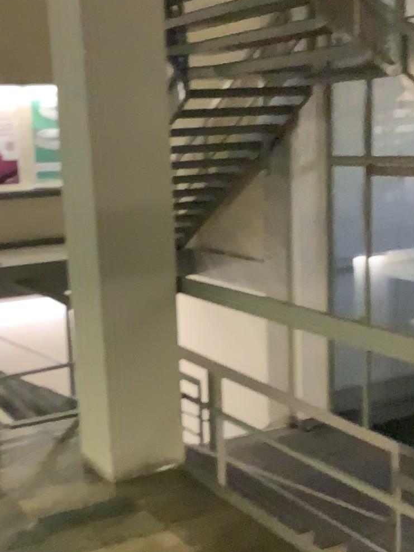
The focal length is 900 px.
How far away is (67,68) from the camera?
3822mm

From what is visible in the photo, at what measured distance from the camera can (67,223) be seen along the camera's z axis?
4046mm

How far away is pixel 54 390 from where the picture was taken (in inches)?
189

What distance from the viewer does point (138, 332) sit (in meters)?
3.92

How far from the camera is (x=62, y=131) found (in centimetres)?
390

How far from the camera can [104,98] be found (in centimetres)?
378

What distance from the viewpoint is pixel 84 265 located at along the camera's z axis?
3.99 meters

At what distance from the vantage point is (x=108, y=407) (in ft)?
13.0

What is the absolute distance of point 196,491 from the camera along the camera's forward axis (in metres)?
3.84
